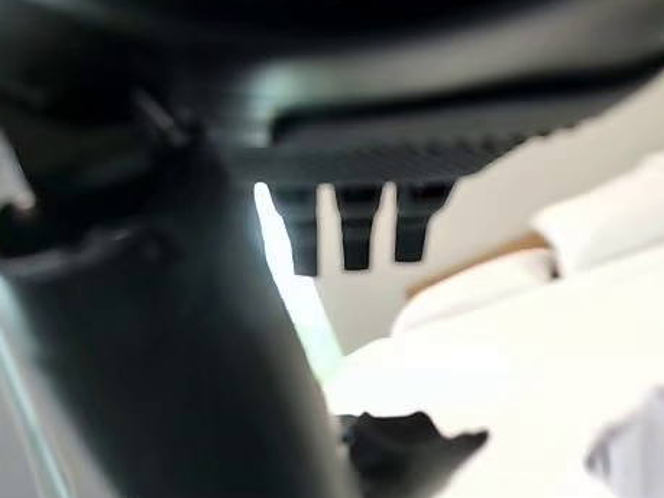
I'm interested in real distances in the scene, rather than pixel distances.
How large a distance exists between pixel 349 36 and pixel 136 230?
0.148 feet

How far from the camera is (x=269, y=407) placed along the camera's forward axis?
9.0 centimetres

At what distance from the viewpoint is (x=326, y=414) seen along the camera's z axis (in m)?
0.106

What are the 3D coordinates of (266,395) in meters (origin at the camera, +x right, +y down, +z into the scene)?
(-0.013, 0.030, 0.089)

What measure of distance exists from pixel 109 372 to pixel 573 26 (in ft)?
0.298

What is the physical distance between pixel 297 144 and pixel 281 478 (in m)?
0.071

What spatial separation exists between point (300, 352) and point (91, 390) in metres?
0.040

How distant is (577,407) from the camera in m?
0.456

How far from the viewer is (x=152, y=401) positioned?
8.3 centimetres

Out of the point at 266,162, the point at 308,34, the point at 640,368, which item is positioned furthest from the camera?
the point at 640,368

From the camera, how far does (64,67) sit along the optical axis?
2.50 inches

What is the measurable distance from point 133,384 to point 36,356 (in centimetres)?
1.7

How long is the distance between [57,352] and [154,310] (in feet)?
0.060

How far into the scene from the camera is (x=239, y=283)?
84 millimetres

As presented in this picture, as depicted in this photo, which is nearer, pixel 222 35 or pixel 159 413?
pixel 222 35

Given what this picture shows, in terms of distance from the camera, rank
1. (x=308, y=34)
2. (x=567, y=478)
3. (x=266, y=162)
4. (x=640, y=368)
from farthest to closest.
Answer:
(x=640, y=368) > (x=567, y=478) > (x=266, y=162) > (x=308, y=34)

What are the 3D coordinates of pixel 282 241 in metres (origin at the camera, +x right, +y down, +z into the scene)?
(-0.014, -0.002, 0.128)

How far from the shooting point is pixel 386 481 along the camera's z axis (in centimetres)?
44.3

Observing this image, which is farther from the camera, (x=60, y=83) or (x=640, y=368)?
(x=640, y=368)

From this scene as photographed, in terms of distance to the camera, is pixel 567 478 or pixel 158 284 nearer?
pixel 158 284

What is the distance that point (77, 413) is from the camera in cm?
8.4

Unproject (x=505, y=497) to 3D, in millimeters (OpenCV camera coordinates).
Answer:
(147, 211, 349)

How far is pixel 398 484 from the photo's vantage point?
43.8 centimetres
